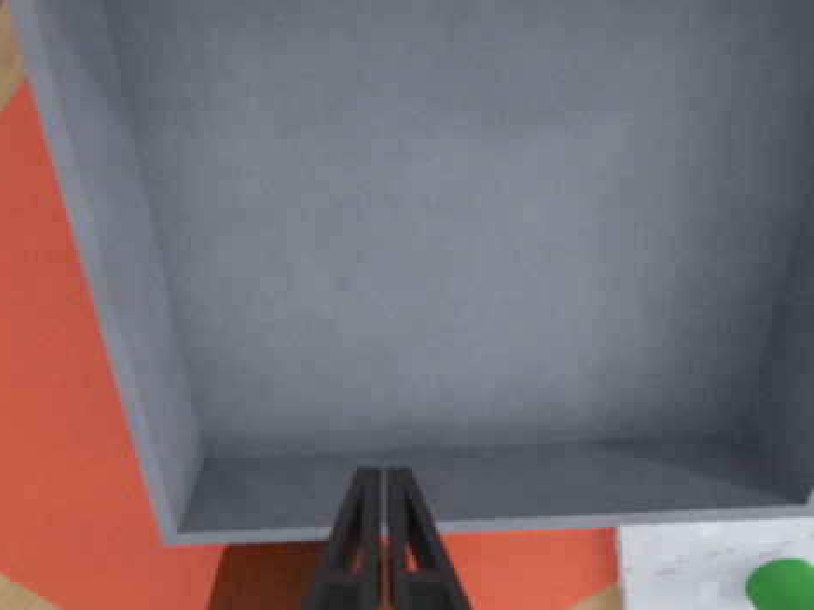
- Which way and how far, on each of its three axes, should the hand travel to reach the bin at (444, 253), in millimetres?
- right: 25 mm, then up: 11 mm, then forward: 131 mm
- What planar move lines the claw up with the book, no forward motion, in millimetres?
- right: 174 mm, then down: 176 mm
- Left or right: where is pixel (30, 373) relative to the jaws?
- left
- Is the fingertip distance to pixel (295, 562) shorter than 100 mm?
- no
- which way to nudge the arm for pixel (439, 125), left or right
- right
